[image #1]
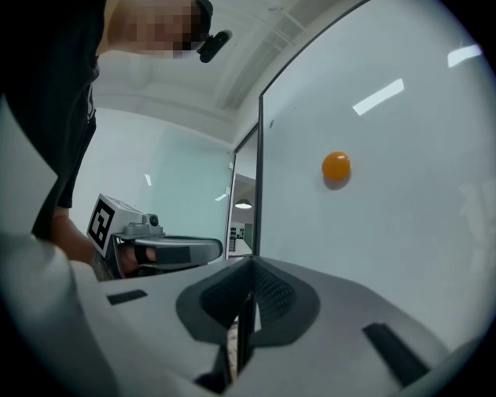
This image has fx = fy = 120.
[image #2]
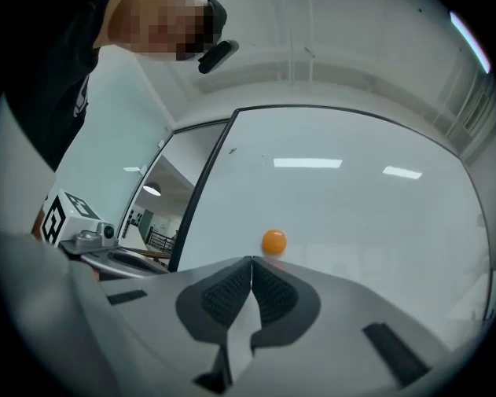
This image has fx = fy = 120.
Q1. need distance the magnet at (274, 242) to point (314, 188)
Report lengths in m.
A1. roughly 0.10 meters

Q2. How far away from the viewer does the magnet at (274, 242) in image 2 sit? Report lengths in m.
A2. roughly 0.14 meters

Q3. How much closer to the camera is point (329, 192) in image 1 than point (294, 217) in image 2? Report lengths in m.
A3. 0.04 meters

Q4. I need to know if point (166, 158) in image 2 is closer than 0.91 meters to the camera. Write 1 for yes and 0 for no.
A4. 0

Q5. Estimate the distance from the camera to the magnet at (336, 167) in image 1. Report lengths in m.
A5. roughly 0.10 meters

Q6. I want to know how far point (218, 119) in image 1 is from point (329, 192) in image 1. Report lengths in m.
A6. roughly 2.32 meters

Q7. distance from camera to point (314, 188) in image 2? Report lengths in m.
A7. roughly 0.17 meters

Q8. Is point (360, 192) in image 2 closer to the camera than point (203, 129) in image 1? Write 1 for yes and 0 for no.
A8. 1

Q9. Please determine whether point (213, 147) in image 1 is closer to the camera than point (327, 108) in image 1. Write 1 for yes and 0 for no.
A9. 0

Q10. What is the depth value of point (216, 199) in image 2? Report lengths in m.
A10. roughly 0.19 meters

